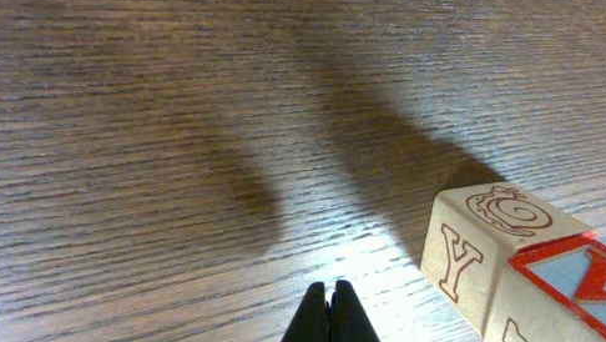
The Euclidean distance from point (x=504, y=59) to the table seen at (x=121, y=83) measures 0.095 meters.
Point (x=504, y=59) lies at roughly 0.106 meters from the camera.
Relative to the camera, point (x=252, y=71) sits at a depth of 0.086 meters.
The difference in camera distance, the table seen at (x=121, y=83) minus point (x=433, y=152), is -0.032 meters.
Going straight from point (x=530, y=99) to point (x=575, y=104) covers 0.021 meters.
